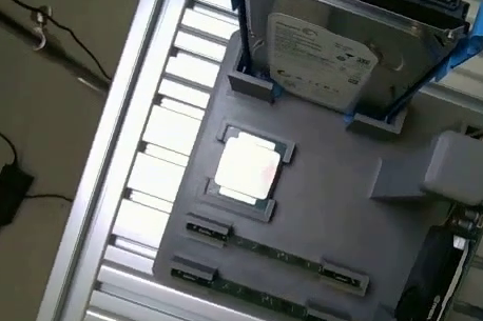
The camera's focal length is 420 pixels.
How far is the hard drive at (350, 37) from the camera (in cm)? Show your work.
Actual size ≈ 9.8 cm
Edge pixels: (245, 0), (434, 67)
Apparent size = √((434 - 245)² + (67 - 0)²) = 201 px
Depth = focal length · actual size / apparent size = 420 · 9.8 / 201 = 20.5 cm
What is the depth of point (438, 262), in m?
0.261
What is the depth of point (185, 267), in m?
0.307
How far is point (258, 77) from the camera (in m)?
0.304
